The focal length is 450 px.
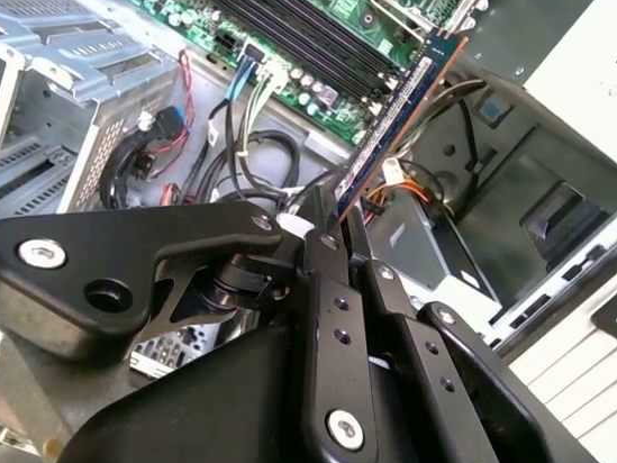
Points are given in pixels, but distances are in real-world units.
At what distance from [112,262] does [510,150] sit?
357mm

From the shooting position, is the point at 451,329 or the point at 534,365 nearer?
the point at 451,329

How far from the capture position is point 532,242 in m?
0.234

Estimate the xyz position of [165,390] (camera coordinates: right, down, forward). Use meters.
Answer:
(-0.021, 0.023, 0.063)

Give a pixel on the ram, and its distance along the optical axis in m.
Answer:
[404,112], 0.136 m

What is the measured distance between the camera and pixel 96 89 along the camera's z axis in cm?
22.1

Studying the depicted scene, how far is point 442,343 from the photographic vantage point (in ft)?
0.323

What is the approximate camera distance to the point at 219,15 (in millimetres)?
304

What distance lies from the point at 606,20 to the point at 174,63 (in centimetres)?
26.8

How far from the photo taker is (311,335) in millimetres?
80

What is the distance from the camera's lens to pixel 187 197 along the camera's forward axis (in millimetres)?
375

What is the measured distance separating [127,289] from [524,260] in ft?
0.841

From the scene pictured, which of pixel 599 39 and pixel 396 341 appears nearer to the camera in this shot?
pixel 396 341

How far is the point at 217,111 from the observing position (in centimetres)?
34.4

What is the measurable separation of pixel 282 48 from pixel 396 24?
0.268ft

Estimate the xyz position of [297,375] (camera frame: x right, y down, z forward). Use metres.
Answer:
(-0.002, 0.024, 0.072)

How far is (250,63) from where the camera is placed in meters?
0.307

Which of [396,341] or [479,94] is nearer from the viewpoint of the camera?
[396,341]
